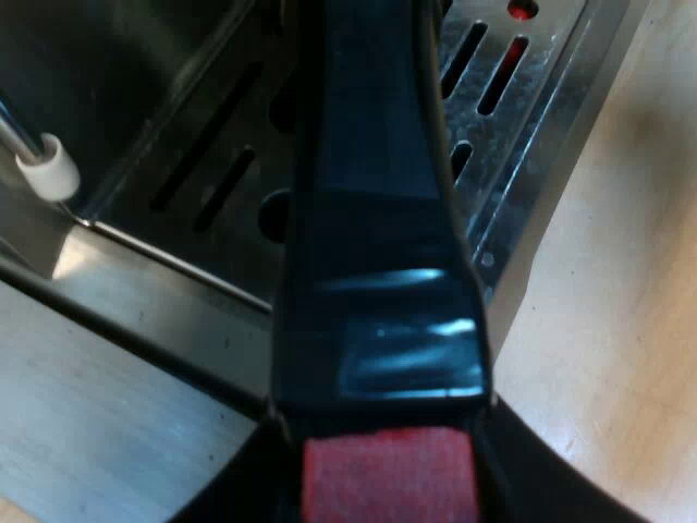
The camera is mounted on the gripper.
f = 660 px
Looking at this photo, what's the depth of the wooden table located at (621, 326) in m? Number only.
0.245
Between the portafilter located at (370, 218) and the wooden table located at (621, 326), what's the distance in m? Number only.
0.192
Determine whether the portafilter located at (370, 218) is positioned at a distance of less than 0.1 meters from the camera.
Yes
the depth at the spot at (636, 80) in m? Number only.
0.290
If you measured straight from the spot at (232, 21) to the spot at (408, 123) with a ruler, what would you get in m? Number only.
0.181
